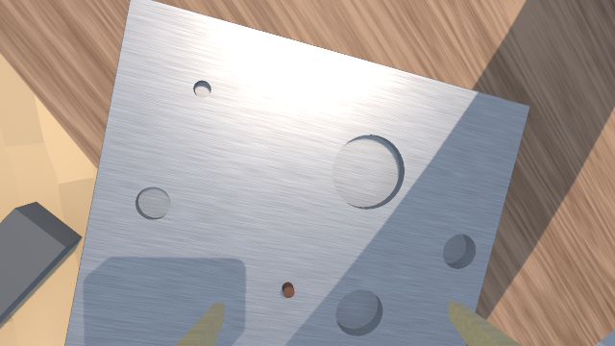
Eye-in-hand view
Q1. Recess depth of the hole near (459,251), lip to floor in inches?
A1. 0.4 inches

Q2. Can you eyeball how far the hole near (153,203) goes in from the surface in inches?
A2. 0.2 inches

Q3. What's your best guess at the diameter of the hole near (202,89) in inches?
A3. 0.3 inches

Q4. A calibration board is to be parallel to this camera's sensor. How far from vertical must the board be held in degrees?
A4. 79°

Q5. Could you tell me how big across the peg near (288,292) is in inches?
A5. 0.2 inches

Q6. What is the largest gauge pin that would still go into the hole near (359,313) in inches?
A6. 1.1 inches

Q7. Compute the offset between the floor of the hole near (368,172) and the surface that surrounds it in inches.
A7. 0.3 inches

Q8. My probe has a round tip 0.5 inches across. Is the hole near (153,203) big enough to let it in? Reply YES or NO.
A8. YES

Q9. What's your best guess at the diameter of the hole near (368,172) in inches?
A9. 1.6 inches

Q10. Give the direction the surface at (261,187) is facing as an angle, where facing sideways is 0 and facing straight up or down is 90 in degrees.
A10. 90°

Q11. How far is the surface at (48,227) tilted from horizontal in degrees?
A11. 89°

